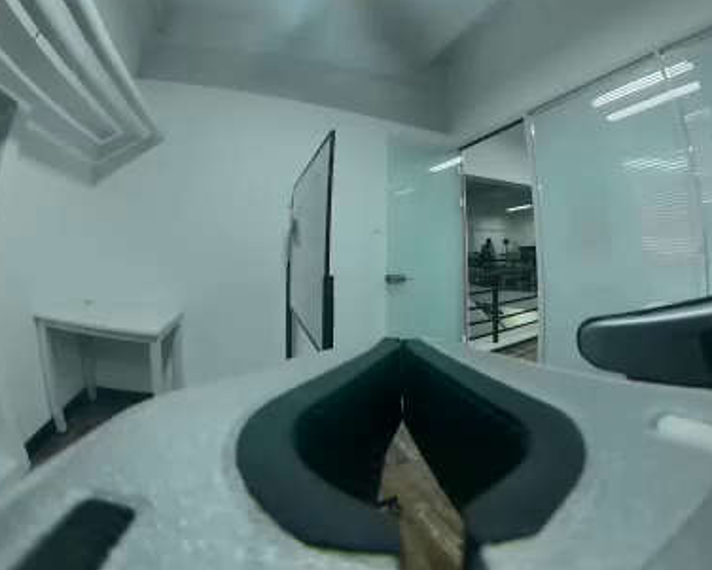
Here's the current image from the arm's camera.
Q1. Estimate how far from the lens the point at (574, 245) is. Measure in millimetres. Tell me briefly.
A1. Looking through the camera, the point at (574, 245) is about 1740 millimetres away.

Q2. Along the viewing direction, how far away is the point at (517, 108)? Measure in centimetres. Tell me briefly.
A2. The point at (517, 108) lies at roughly 196.6 centimetres from the camera.

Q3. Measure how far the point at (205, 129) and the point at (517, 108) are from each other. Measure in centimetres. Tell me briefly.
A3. Taking depth into account, the point at (205, 129) and the point at (517, 108) are 276.2 centimetres apart.

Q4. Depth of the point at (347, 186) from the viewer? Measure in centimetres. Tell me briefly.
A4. Along the camera's viewing axis, the point at (347, 186) is 241.9 centimetres out.

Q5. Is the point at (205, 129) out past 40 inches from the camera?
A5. yes

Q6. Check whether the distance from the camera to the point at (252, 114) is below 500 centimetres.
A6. yes

